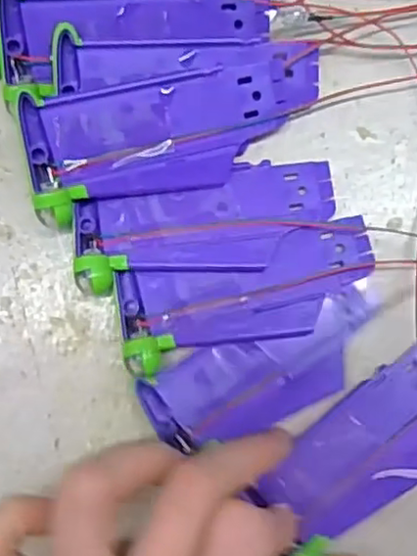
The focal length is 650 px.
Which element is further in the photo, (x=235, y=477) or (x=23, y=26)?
(x=23, y=26)

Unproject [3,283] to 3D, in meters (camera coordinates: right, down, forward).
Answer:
(-0.072, 0.002, 0.230)

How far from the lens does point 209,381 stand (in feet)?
0.743

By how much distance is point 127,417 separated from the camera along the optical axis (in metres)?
0.228

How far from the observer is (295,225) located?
228mm

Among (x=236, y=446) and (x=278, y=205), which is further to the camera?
(x=278, y=205)

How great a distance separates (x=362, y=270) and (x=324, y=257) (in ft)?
0.047

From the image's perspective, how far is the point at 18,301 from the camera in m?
0.230

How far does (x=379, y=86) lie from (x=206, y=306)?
102mm

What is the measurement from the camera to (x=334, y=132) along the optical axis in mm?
236

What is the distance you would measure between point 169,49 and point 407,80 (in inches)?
3.40

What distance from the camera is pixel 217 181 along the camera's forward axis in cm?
22.9

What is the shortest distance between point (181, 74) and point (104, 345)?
0.096 meters

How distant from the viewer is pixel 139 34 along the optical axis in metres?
0.224

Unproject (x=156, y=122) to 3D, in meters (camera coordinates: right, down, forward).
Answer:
(-0.017, -0.052, 0.221)

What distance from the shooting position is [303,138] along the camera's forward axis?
235 mm

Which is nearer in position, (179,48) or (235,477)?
(235,477)

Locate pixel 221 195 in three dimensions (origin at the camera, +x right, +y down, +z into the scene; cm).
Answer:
(0.5, -2.9, 22.9)

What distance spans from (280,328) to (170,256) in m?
0.045

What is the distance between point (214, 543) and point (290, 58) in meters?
0.160

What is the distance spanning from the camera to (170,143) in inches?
8.83
